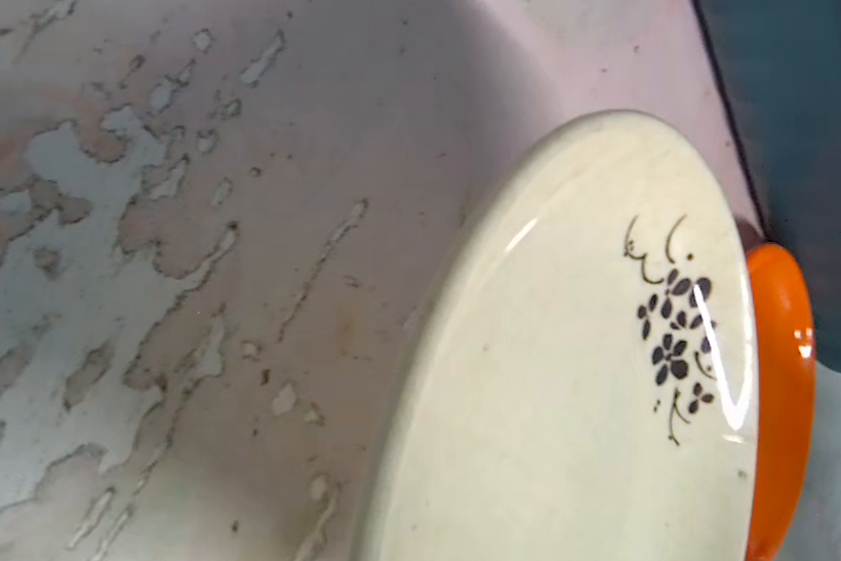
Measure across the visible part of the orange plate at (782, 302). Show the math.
Real size ≈ 14.7 cm
Edge pixels: (779, 549), (782, 248)
Size in pixels = sqrt((782 - 779)^2 + (549 - 248)^2) = 301 px
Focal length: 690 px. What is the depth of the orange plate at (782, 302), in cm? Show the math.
Depth = focal length * real size / size in pixels = 690 * 14.7 / 301 = 33.7 cm
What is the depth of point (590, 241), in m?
0.147
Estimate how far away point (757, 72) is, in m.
0.309
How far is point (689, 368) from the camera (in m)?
0.181
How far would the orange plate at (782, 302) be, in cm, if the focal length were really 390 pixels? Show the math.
Depth = focal length * real size / size in pixels = 390 * 14.7 / 301 = 19.0 cm
